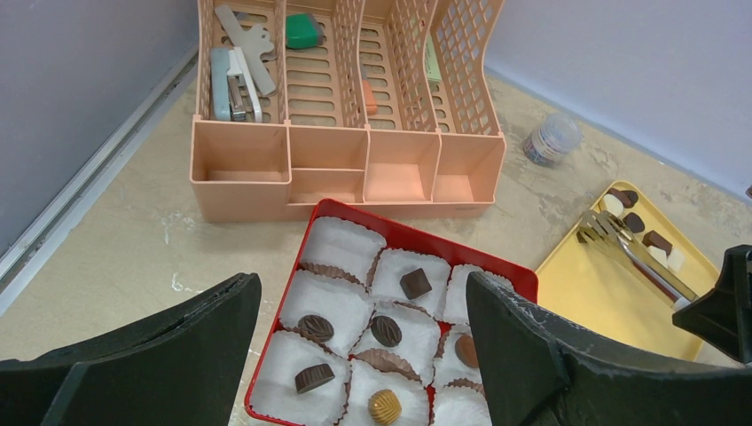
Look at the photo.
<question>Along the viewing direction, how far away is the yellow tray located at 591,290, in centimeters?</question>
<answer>48.9 centimeters</answer>
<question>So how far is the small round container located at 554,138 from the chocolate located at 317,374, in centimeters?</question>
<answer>43.0 centimeters</answer>
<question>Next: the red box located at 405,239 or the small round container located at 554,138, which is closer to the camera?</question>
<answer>the red box</answer>
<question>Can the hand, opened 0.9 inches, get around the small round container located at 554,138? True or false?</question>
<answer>false</answer>
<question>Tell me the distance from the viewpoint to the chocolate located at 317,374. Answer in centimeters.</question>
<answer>34.4 centimeters</answer>
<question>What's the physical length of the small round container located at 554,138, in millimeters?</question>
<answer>78 millimeters</answer>
